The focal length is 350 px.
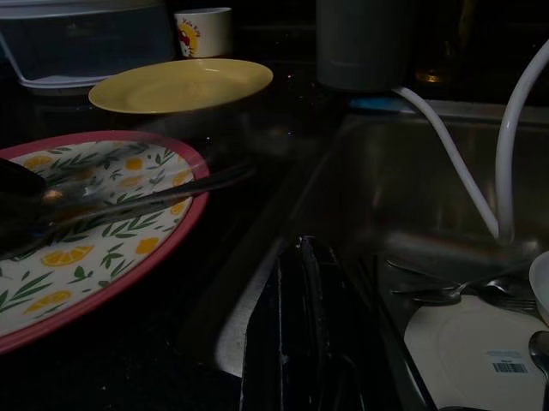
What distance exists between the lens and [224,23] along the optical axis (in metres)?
0.545

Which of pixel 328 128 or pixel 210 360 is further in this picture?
pixel 328 128

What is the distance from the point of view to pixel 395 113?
0.407 m

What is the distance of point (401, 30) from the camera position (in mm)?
374

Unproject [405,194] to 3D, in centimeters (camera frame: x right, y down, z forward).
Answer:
(16.2, -0.8, 43.2)

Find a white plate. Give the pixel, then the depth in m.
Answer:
(480, 342), 0.333 m

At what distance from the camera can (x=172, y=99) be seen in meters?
0.446

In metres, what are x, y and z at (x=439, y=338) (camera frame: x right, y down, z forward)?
(0.161, 0.136, 0.339)

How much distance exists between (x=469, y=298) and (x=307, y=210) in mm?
239

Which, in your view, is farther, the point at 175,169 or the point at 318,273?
the point at 175,169

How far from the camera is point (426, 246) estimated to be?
0.444m

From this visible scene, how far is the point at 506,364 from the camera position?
12.22 inches

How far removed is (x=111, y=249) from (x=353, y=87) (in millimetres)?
333

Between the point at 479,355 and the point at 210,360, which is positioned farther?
the point at 479,355

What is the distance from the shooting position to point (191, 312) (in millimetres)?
172

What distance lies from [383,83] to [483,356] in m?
0.303

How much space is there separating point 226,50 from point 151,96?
179mm

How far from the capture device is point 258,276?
213mm
